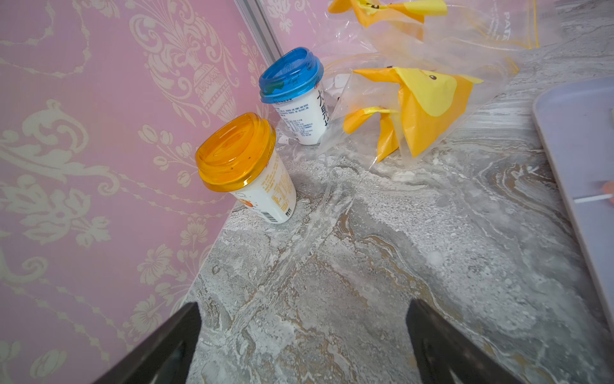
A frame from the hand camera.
In the pointing direction, the distance still to close between the jaws and the blue-lidded cup near [291, 88] is 24.0 centimeters.
The straight-line distance between the gripper tips and the orange-lidded cup near [241, 167] is 14.1 centimeters.
With the gripper as reference, the blue-lidded cup near [291, 88] sits to the left.
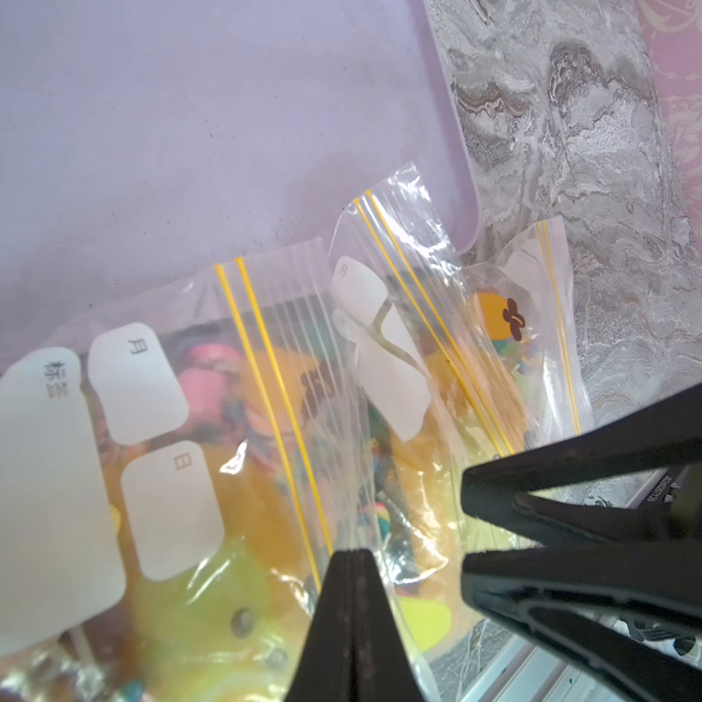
In the pointing direction, the distance still to close between the jaws and the lilac tray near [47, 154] is 9.5 centimeters.
The straight-line distance between the gripper tips and the ziploc bag near [457, 396] is 9.3 centimeters.
With the gripper as reference, the lilac tray sits to the left.
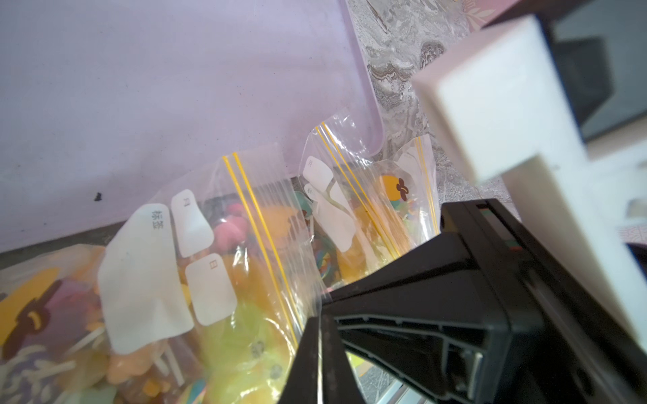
In the pointing direction, the distance still to close between the jaws and the lilac tray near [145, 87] is 11.0 centimeters.
The straight-line distance between the gripper tips and the ziploc bag near [138, 309] is 7.4 centimeters.
With the gripper as reference, the lilac tray sits to the left.
